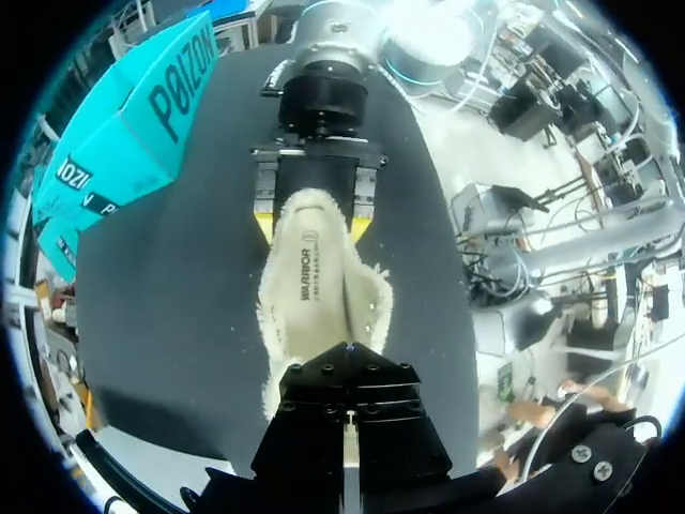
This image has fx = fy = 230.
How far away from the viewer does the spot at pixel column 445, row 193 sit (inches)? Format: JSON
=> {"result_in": 46.7}
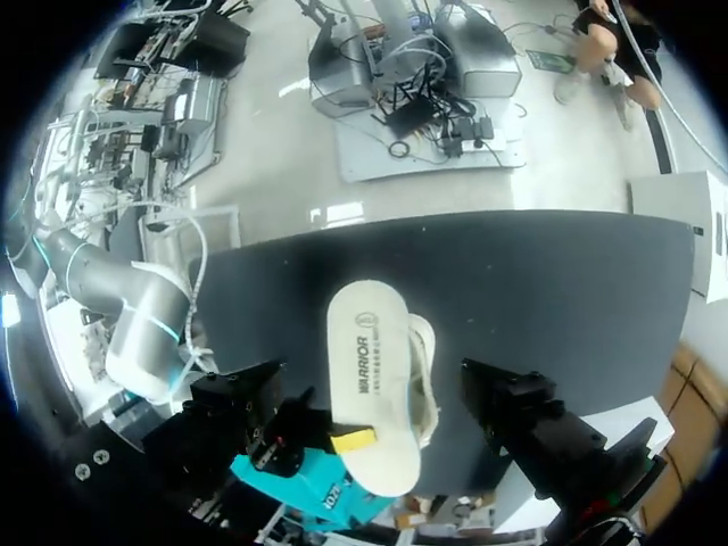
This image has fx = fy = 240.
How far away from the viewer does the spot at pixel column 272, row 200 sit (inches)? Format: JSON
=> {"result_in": 47.7}
